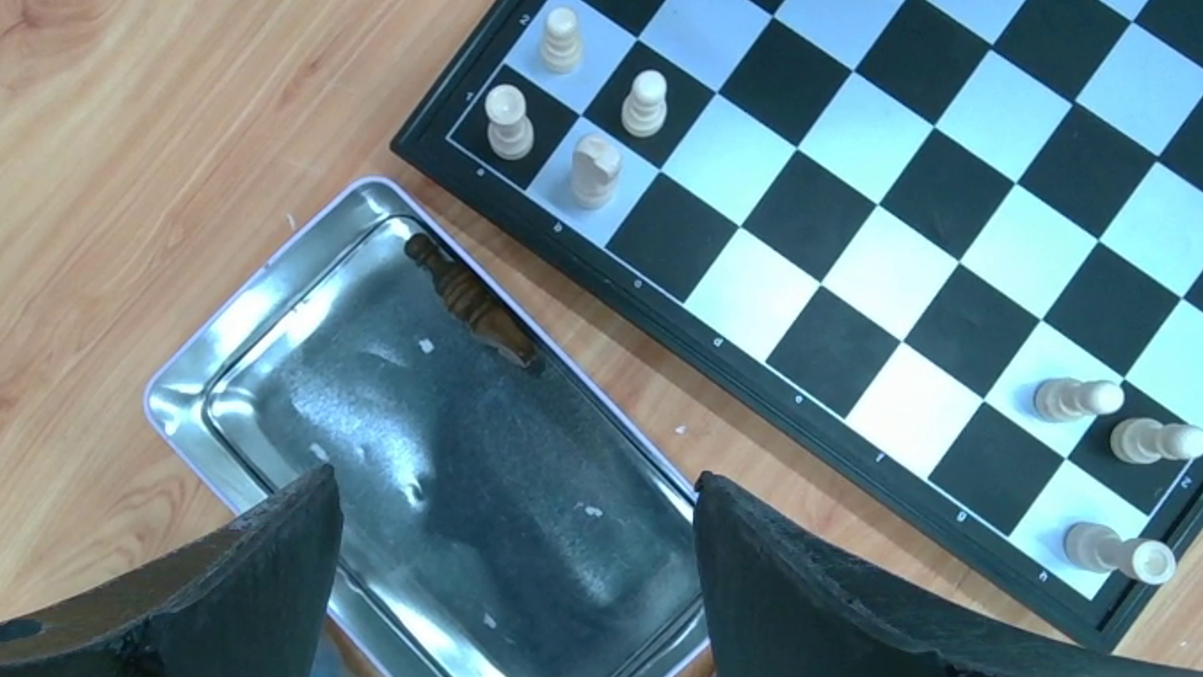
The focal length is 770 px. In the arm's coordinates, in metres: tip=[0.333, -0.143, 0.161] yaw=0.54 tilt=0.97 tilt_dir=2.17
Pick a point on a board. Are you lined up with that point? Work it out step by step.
Board: pixel (932, 217)
Spot straight below the gripper: (548, 471)
Offset right in the image ≈ 0.139 m
Offset up in the image ≈ 0.093 m
Image right, in the arm's axes = (cos(yaw), sin(yaw)) = (cos(0.54), sin(0.54)) = (0.858, 0.514)
Image up, in the arm's axes = (-sin(yaw), cos(yaw)) = (-0.514, 0.858)
Move = offset right × image right + offset up × image up = 0.139 × (0.858, 0.514) + 0.093 × (-0.514, 0.858) = (0.071, 0.151) m
New position = tip + move = (0.333, -0.143) + (0.071, 0.151) = (0.404, 0.008) m
Distance to move = √(0.071² + 0.151²) = 0.167 m
Lined up (within 0.02 m)? 0.167 ≥ 0.02, so no
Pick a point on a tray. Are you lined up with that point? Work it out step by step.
Tray: pixel (370, 368)
Spot straight below the gripper: (548, 471)
Offset right in the image ≈ -0.070 m
Offset up in the image ≈ 0.039 m
Image right, in the arm's axes = (cos(yaw), sin(yaw)) = (cos(0.54), sin(0.54)) = (0.858, 0.514)
Image up, in the arm's axes = (-sin(yaw), cos(yaw)) = (-0.514, 0.858)
Move = offset right × image right + offset up × image up = -0.070 × (0.858, 0.514) + 0.039 × (-0.514, 0.858) = (-0.080, -0.003) m
New position = tip + move = (0.333, -0.143) + (-0.080, -0.003) = (0.253, -0.146) m
Distance to move = √((-0.080)² + (-0.003)²) = 0.080 m
Lined up (within 0.02 m)? 0.080 ≥ 0.02, so no
